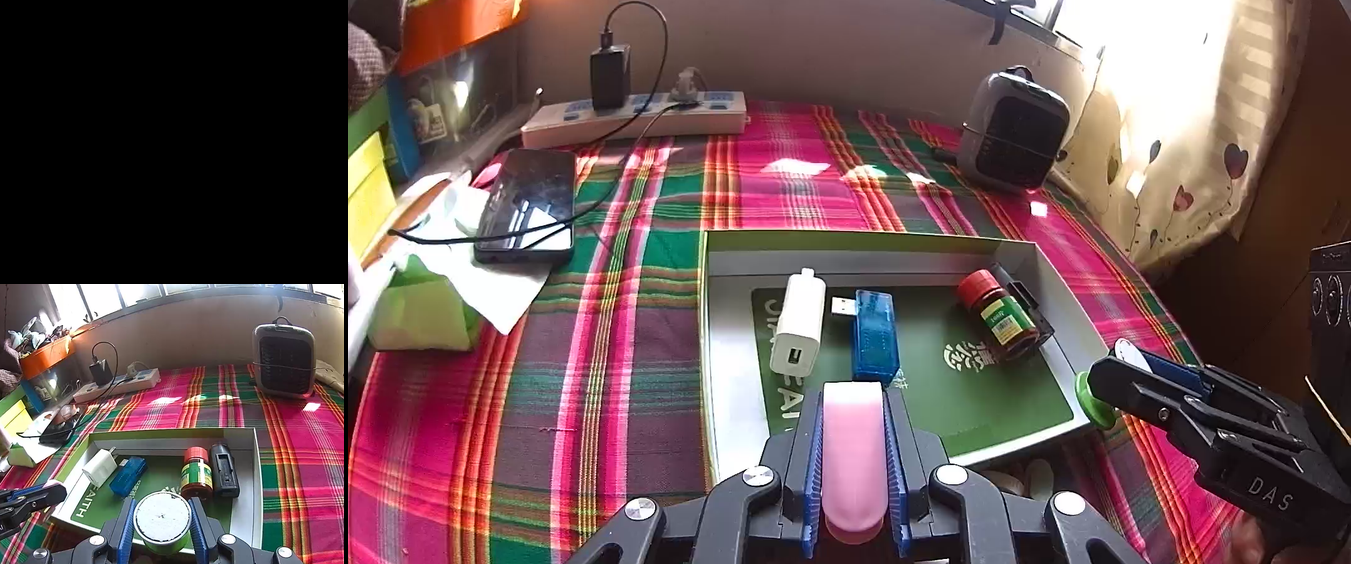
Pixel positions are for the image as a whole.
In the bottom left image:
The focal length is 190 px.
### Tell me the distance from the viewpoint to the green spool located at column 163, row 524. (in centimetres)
9.5 cm.

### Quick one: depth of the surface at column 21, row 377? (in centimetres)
48.8 cm.

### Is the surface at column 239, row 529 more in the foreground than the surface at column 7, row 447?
Yes.

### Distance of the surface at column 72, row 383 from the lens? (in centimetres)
66.8 cm.

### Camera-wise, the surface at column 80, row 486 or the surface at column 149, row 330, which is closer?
The surface at column 80, row 486.

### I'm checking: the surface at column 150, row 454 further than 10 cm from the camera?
Yes.

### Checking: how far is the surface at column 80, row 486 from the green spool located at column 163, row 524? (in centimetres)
19.5 cm.

